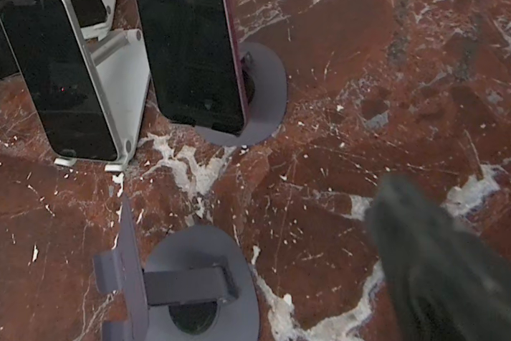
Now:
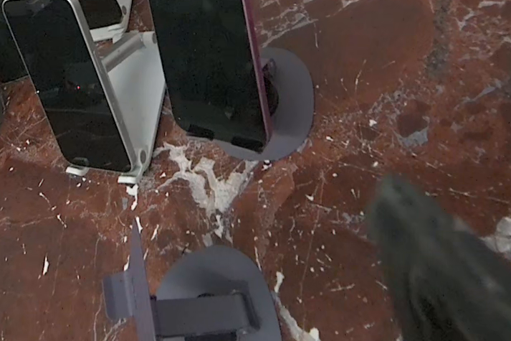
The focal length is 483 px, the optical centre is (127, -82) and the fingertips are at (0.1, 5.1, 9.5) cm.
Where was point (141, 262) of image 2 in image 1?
[132, 239]
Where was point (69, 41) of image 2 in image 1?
[60, 37]
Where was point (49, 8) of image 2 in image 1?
[41, 6]
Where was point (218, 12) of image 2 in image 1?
[200, 10]
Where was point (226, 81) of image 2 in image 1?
[206, 73]
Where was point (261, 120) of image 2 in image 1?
[239, 108]
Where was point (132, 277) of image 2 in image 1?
[121, 255]
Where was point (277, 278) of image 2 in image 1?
[253, 252]
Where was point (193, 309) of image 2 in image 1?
[179, 280]
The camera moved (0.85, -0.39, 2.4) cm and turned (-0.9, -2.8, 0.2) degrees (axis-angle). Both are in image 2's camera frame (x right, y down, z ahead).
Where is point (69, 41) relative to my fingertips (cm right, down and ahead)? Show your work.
Same point in image 1: (60, 37)
Lens distortion: small, but non-square pixels can throw off triangulation
Estimated depth ≈ 35.0 cm
Right of the camera ≈ -4.2 cm
Down from the camera ≈ 8.3 cm
Offset = (right, down, depth) - fingertips = (-4.2, 8.3, 35.0) - (0.1, 5.1, 9.5) = (-4.3, 3.2, 25.5) cm
Between the fingers? no
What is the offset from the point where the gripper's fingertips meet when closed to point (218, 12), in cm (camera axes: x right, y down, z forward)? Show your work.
Same point in image 1: (200, 10)
Lens distortion: small
With the camera's turn undone = (200, 10) rotated by (0.9, 2.8, -0.2) degrees = (224, 3)
Shift in y = 3 - 12 = -9 px, too small to triangulate
Estimated depth ≈ 29.6 cm
Right of the camera ≈ 5.6 cm
Down from the camera ≈ 5.4 cm
Offset = (right, down, depth) - fingertips = (5.6, 5.4, 29.6) - (0.1, 5.1, 9.5) = (5.5, 0.3, 20.1) cm
Between the fingers? no
